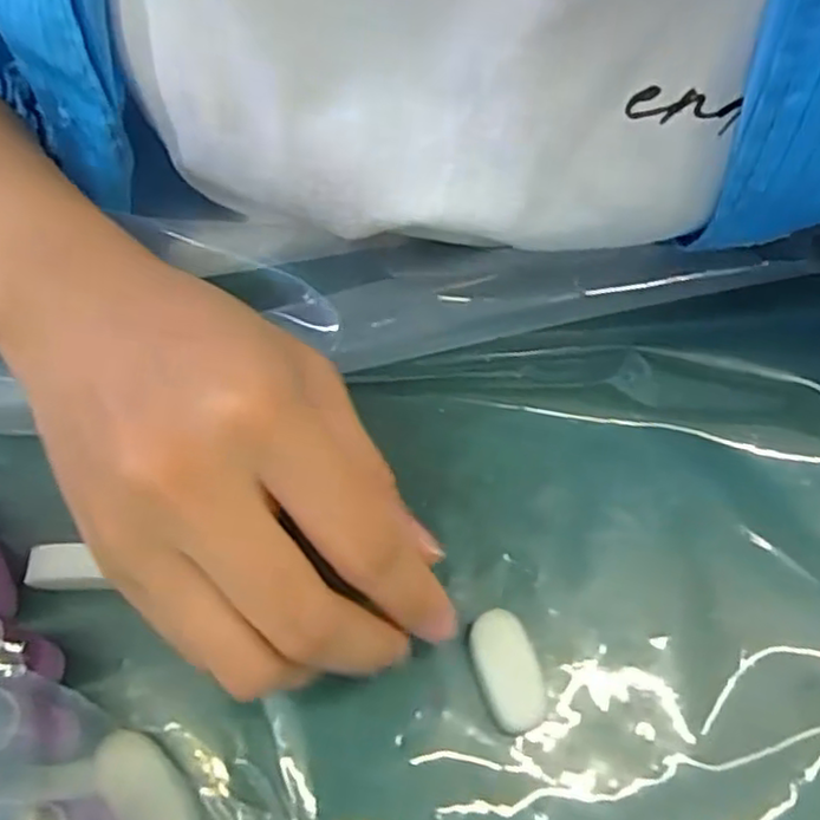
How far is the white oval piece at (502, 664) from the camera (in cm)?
22.3
